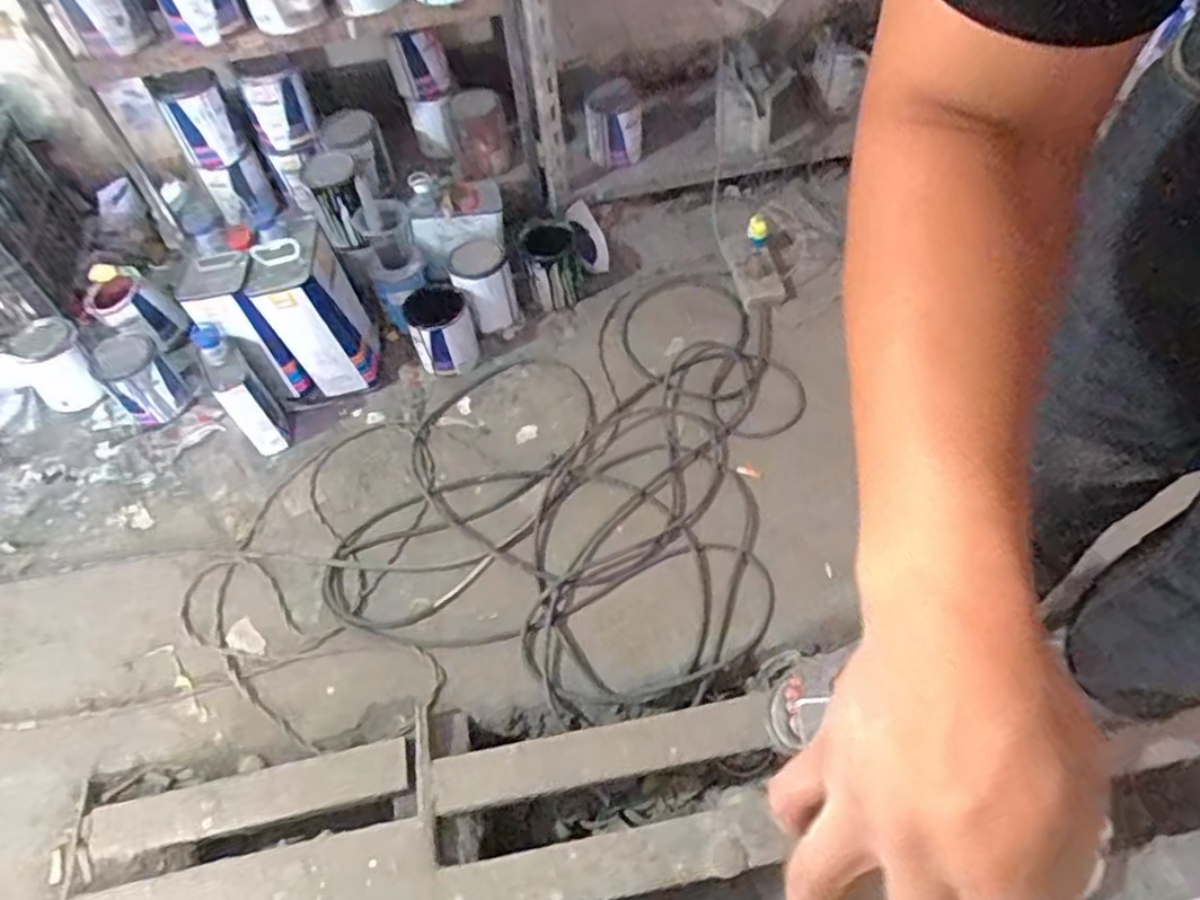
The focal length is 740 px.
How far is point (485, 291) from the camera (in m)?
1.317
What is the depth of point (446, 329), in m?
1.264
